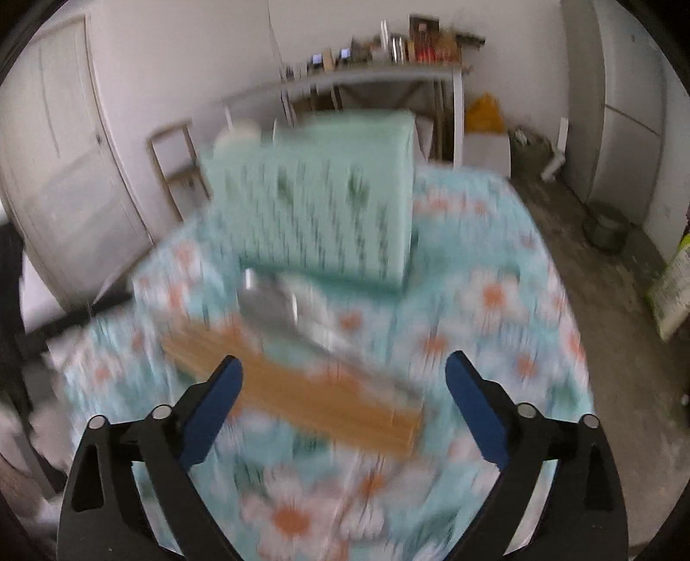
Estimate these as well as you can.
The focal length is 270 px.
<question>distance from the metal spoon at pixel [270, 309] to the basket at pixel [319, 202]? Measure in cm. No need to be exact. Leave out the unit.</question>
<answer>10</answer>
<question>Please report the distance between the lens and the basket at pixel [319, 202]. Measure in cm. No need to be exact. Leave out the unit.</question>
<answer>19</answer>
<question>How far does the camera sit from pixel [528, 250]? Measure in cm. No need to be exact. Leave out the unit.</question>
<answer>24</answer>
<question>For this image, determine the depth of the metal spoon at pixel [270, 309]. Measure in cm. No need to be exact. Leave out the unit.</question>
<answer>23</answer>
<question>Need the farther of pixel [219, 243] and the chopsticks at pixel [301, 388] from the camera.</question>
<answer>pixel [219, 243]</answer>
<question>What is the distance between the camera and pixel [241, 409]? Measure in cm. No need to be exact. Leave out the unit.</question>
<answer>17</answer>
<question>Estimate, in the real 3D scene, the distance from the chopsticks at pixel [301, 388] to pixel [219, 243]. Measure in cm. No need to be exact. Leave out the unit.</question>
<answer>22</answer>
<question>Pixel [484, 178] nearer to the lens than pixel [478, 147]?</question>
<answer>Yes.</answer>
